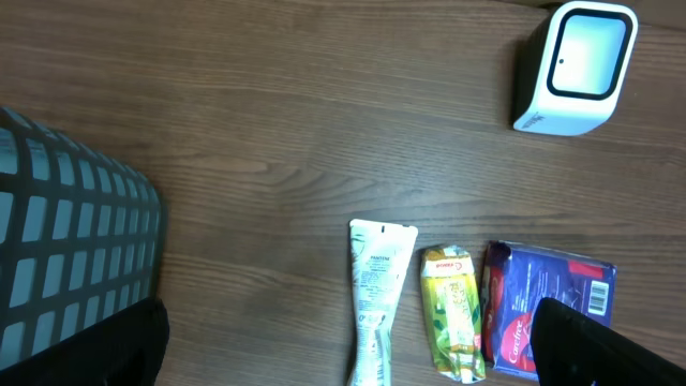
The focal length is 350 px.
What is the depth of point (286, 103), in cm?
42.7
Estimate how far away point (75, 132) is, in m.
0.424
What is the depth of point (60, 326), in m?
0.233
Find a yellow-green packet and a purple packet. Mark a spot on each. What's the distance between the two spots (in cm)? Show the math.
Yellow-green packet: pixel (448, 283), depth ~ 36.5 cm
Purple packet: pixel (532, 273), depth ~ 35.1 cm
Gap in the image plane ~ 8.2 cm
Depth gap = 36.5 - 35.1 = 1.4 cm
Straight-line distance = sqrt(gap in the image plane**2 + depth gap**2) = sqrt(8.2**2 + 1.4**2) = 8.3 cm
